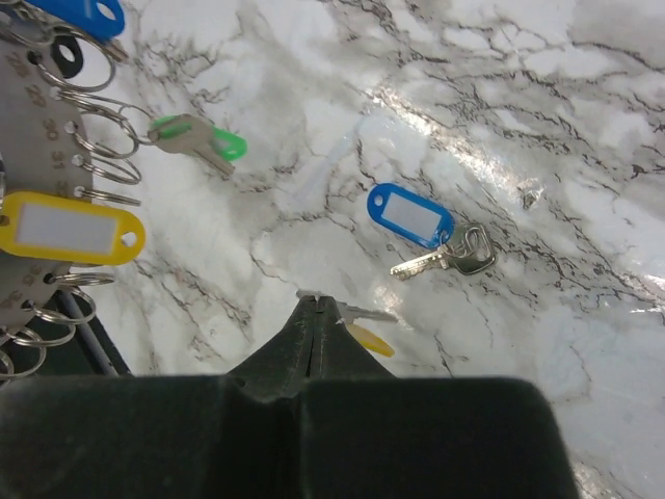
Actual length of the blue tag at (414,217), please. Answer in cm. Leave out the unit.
5
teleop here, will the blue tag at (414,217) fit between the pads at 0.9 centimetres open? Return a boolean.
False
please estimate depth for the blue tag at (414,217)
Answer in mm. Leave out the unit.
209
